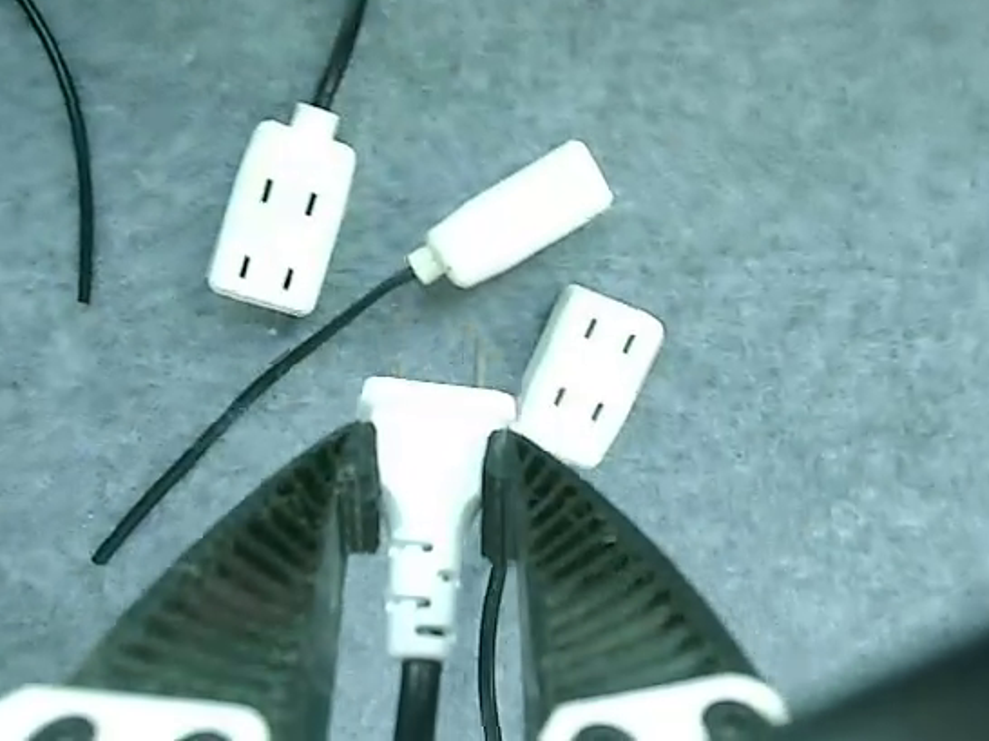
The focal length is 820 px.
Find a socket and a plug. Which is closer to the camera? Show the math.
Socket: at (591, 370), depth ≈ 23.5 cm
Plug: at (428, 423), depth ≈ 13.3 cm
Depths: 13.3 < 23.5
Closer to the camera: plug
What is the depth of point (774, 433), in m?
0.26
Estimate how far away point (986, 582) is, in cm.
27.3
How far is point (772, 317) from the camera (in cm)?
25.7
